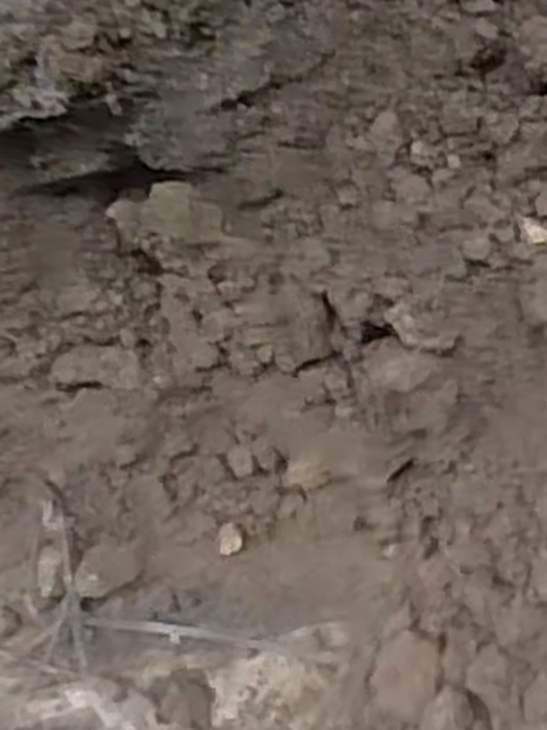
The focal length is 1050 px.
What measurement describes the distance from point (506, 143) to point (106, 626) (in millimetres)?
624

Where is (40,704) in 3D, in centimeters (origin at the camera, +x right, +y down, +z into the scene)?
(-23.9, 35.3, 116.0)

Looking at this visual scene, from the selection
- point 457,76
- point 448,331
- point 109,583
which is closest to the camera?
point 457,76

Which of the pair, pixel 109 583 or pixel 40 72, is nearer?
pixel 40 72

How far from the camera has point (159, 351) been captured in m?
1.109

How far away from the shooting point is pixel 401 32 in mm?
861

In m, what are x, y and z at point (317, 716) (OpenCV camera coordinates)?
(0.049, 0.365, 1.117)

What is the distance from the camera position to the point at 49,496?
1.141 m

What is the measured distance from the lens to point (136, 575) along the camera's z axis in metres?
1.099

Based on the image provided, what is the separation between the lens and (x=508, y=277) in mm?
927

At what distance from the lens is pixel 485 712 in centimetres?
102.1

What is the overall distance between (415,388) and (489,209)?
0.565 feet

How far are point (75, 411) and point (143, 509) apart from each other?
12.3 centimetres

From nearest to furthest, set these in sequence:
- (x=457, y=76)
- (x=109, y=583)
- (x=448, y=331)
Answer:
(x=457, y=76) < (x=448, y=331) < (x=109, y=583)

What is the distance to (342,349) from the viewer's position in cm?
101.3

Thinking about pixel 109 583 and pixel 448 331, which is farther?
pixel 109 583

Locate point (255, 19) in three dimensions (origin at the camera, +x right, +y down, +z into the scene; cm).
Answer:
(-1.3, -27.8, 84.8)

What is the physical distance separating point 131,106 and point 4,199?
6.82 inches

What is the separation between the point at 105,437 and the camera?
1133 mm

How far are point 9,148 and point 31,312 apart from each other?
0.574 feet

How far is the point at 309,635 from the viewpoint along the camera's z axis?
1126 millimetres

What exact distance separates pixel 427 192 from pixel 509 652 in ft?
1.510

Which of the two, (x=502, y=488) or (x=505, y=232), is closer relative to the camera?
(x=505, y=232)
